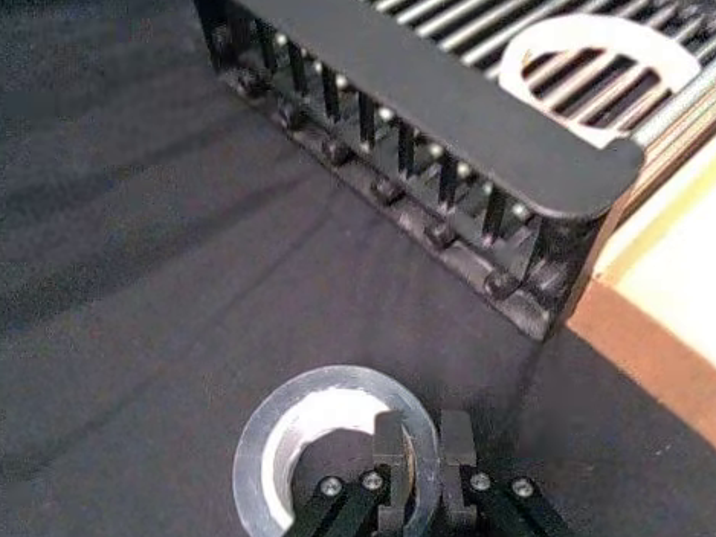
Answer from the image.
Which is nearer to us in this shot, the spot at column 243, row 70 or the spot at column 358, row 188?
The spot at column 358, row 188.
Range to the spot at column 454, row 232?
237 millimeters.
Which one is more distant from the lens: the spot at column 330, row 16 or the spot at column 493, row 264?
The spot at column 493, row 264.
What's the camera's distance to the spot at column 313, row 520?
149 millimeters.
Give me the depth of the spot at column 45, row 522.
199 millimeters.
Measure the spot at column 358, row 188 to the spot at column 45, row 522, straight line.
166 millimeters.
